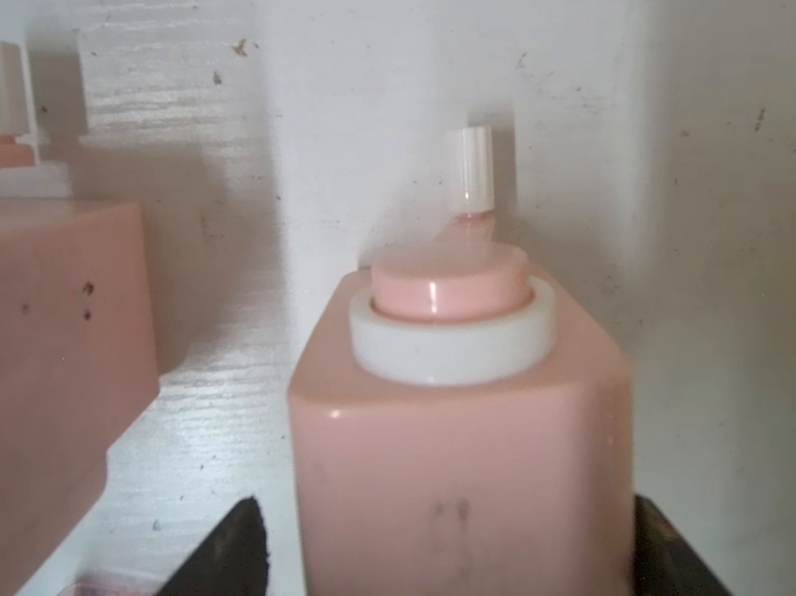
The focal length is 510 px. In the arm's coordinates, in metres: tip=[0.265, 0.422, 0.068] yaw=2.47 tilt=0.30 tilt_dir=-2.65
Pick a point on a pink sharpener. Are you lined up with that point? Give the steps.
Pink sharpener: pixel (458, 468)
Going straight down, the gripper lands at: (439, 539)
Error right in the picture ≈ 0.000 m
Error up in the picture ≈ 0.026 m
Picture right, in the arm's axes = (cos(yaw), sin(yaw)) = (cos(2.47), sin(2.47)) = (-0.783, 0.622)
Picture up, in the arm's axes = (-sin(yaw), cos(yaw)) = (-0.622, -0.783)
Move = error right · picture right + error up · picture up = 0.000 · (-0.783, 0.622) + 0.026 · (-0.622, -0.783) = (-0.016, -0.020) m
Target = tip + move = (0.265, 0.422) + (-0.016, -0.020) = (0.249, 0.402) m
Length of the move = √((-0.016)² + (-0.020)²) = 0.026 m
Lined up (within 0.02 m)? 0.026 ≥ 0.02, so no
